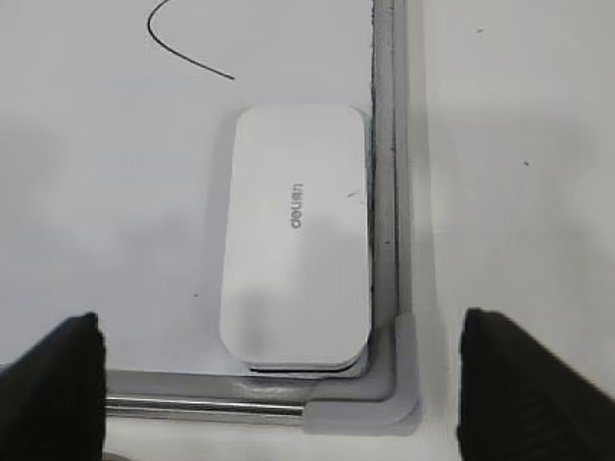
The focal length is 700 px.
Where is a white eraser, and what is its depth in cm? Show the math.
Location: (297, 235)
Endpoints: (225, 239), (367, 239)
Apparent span = 367 - 225 = 142 px
Real span: about 5.8 cm
Depth = focal length * real span / apparent span = 700 * 5.8 / 142 = 28.6 cm
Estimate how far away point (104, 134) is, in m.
0.37
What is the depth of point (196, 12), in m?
0.41
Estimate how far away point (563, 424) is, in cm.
8.3
